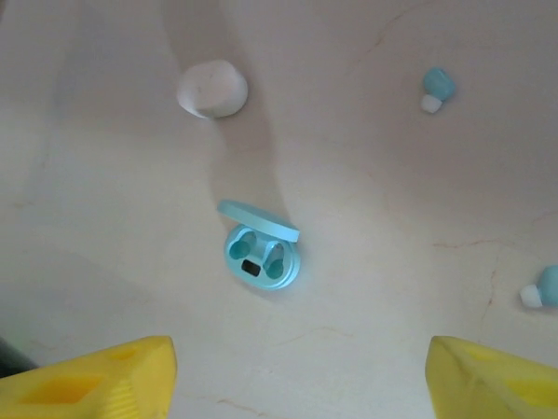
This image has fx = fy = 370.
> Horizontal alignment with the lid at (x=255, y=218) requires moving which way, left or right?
Left.
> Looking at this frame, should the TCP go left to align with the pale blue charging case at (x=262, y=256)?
Yes.
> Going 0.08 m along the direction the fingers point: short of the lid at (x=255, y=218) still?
Yes.
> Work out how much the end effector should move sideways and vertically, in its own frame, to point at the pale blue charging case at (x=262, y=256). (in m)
Left by 0.026 m, then down by 0.062 m.
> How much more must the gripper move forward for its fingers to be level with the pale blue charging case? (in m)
0.148 m.
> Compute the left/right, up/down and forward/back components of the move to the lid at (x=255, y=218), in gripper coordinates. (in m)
Left by 0.027 m, then down by 0.024 m, then forward by 0.129 m.
